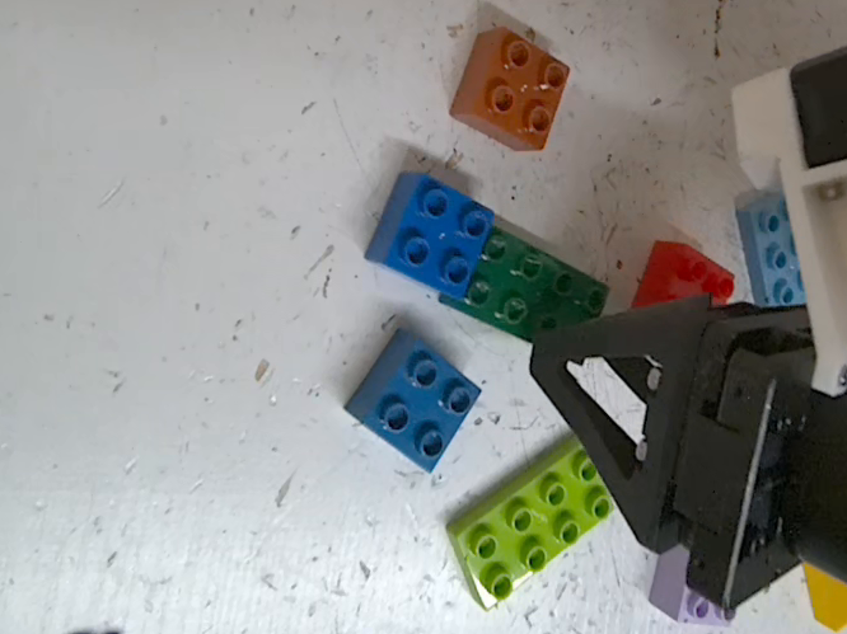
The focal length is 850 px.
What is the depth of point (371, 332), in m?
0.293
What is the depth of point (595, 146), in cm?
34.0
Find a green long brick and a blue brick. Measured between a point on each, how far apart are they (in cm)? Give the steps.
Green long brick: at (508, 536), depth: about 31.3 cm
Blue brick: at (413, 399), depth: about 28.9 cm
Offset across the image: about 6.1 cm
Depth offset = 31.3 - 28.9 = 2.4 cm
Total distance = sqrt(offset across the image^2 + depth offset^2) = sqrt(6.1^2 + 2.4^2) = 6.6 cm
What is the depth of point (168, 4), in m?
0.257
